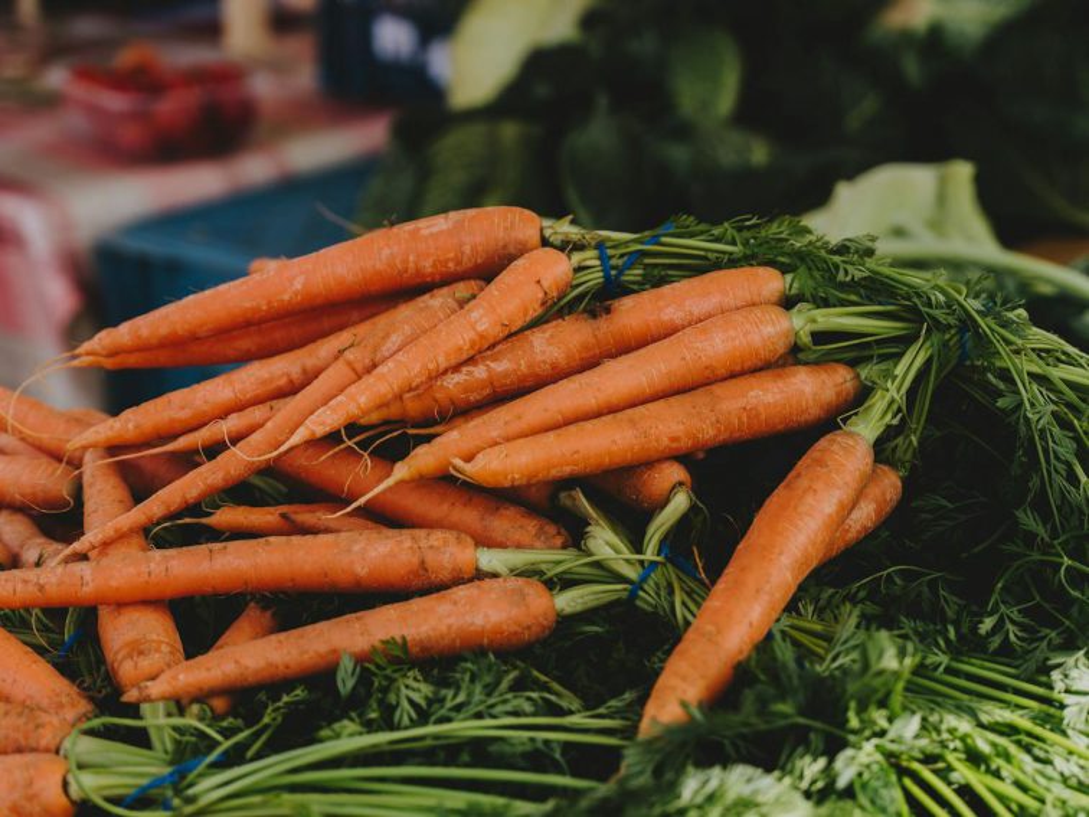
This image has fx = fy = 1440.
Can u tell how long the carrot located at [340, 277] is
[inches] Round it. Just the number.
7
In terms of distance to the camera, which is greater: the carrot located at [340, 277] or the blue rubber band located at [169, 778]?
carrot
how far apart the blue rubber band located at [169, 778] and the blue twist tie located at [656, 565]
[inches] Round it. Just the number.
7
